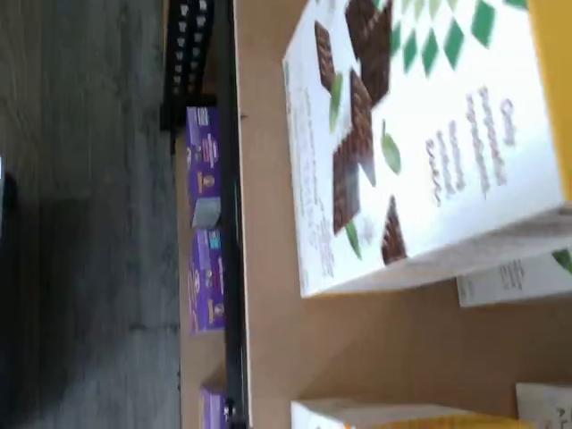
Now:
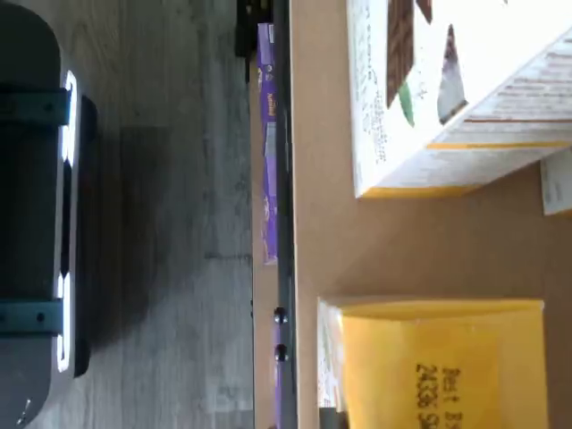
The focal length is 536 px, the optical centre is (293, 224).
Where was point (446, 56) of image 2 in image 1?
[388, 218]
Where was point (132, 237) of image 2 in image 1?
[51, 311]
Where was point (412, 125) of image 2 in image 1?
[359, 258]
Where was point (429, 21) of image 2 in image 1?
[373, 185]
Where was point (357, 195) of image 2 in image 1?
[303, 294]
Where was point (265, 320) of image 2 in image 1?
[195, 394]
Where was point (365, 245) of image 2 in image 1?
[312, 340]
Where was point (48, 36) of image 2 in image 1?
out of view
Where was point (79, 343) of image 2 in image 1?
out of view
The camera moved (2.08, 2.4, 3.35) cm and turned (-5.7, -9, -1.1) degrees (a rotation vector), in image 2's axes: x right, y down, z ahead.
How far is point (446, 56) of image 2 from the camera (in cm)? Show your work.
Same point in image 1: (388, 218)
Lens distortion: small
Corrected for the turn = (388, 218) rotated by (5.7, 9, 1.1) degrees = (480, 166)
Parallax in y = 166 − 56 = 110 px
Pixels from centre = 166 − 224 = -58 px
Depth = (focal length × move down − pixels from centre × move ahead) / parallax = (536 × 2.4 − (-58) × 3.35) / 110 = (1286.4 − (-194.3)) / 110 = 1480.7 / 110 = 13.5 cm
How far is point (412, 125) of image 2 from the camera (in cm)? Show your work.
Same point in image 1: (359, 258)
Lens distortion: small
Corrected for the turn = (359, 258) rotated by (5.7, 9, 1.1) degrees = (447, 207)
Parallax in y = 207 − 125 = 82 px
Pixels from centre = 207 − 224 = -17 px
Depth = (focal length × move down − pixels from centre × move ahead) / parallax = (536 × 2.4 − (-17) × 3.35) / 82 = (1286.4 − (-56.95)) / 82 = 1343.35 / 82 = 16.4 cm
